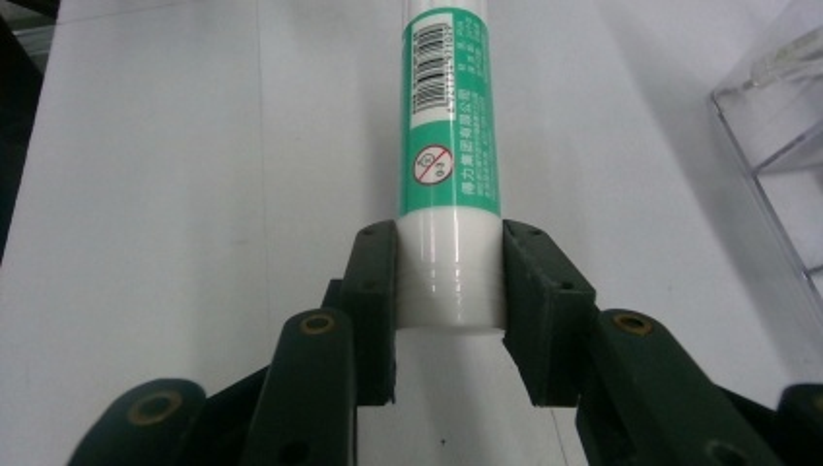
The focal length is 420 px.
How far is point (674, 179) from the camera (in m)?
0.167
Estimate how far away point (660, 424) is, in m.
0.048
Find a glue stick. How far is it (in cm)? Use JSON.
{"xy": [449, 226], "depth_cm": 7.9}
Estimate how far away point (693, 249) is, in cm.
15.6
